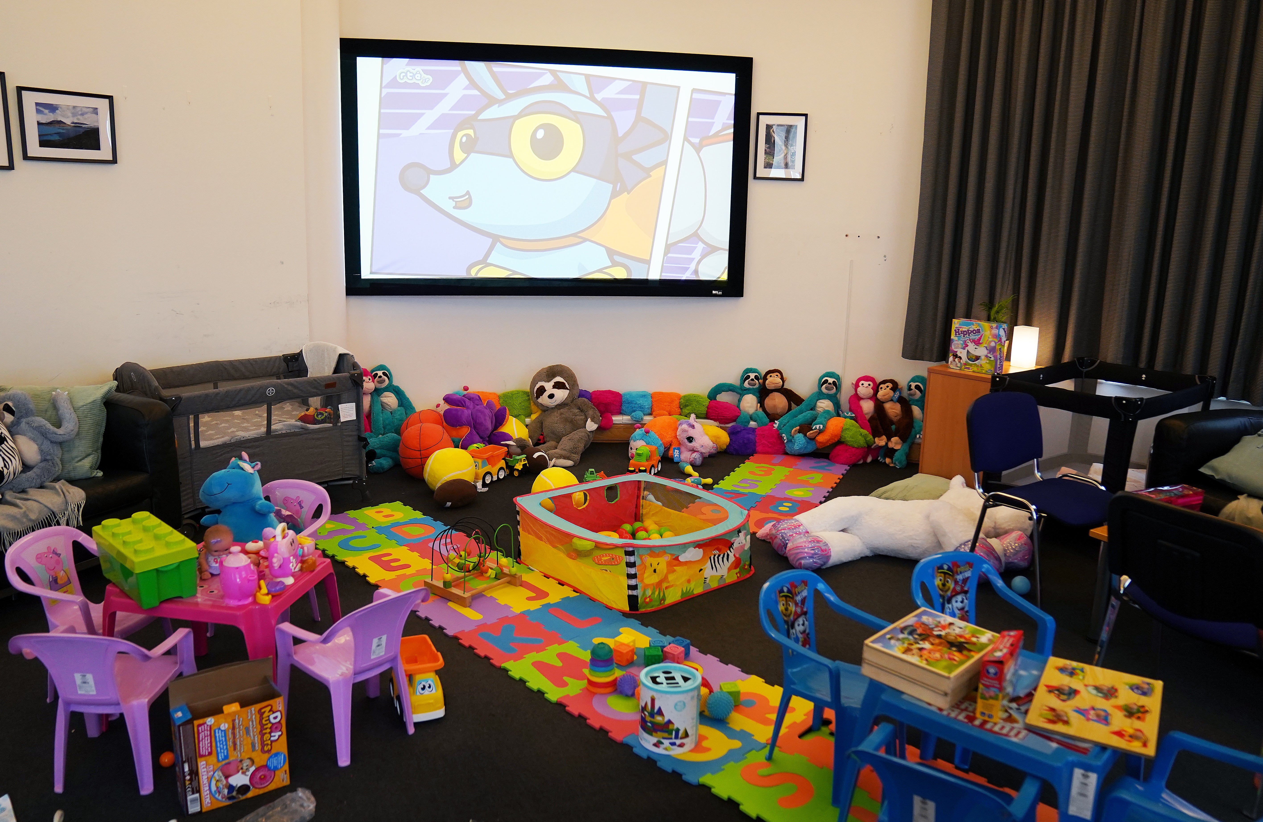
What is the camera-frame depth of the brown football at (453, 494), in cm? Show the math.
Edges: (434, 492), (477, 492)
Physical span across the view ≈ 22.2 cm
Span in pixels = 477 − 434 = 43 px
Focal length ≈ 860 px
Depth = focal length × physical span ÷ span in pixels = 860 × 22.2 ÷ 43 = 444.0 cm
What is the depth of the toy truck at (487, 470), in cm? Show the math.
Edges: (481, 444), (481, 491)
Physical span across the view ≈ 26.8 cm
Span in pixels = 491 − 444 = 47 px
Depth = focal length × physical span ÷ span in pixels = 860 × 26.8 ÷ 47 = 490.4 cm
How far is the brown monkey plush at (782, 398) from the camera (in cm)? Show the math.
Edges: (765, 372), (791, 410)
Physical span across the view ≈ 31.0 cm
Span in pixels = √((791 − 765)² + (410 − 372)²) = 46 px
Depth = focal length × physical span ÷ span in pixels = 860 × 31.0 ÷ 46 = 579.6 cm
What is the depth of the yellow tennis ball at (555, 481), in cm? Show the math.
Edges: (531, 489), (577, 479)
Physical span across the view ≈ 23.0 cm
Span in pixels = √((577 − 531)² + (489 − 479)²) = 47 px
Depth = focal length × physical span ÷ span in pixels = 860 × 23.0 ÷ 47 = 420.9 cm
